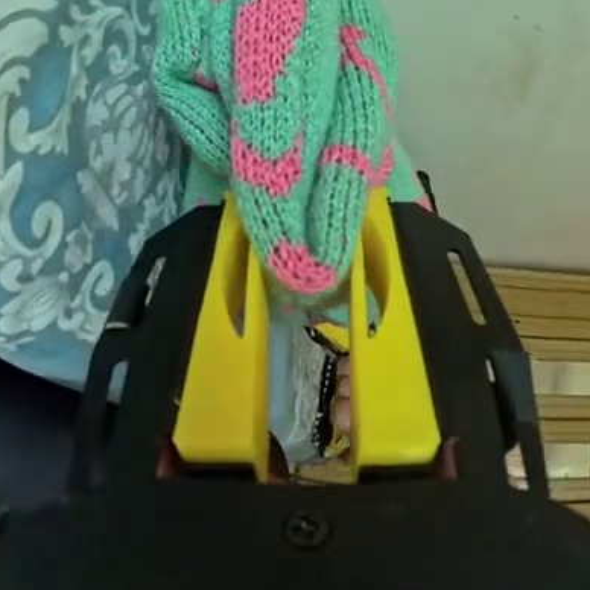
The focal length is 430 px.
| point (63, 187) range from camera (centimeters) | 17.7 |
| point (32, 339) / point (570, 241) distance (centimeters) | 222.5 |
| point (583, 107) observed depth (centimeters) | 112.6 |
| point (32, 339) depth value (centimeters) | 20.9 |
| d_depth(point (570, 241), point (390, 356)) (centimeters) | 175.5 |
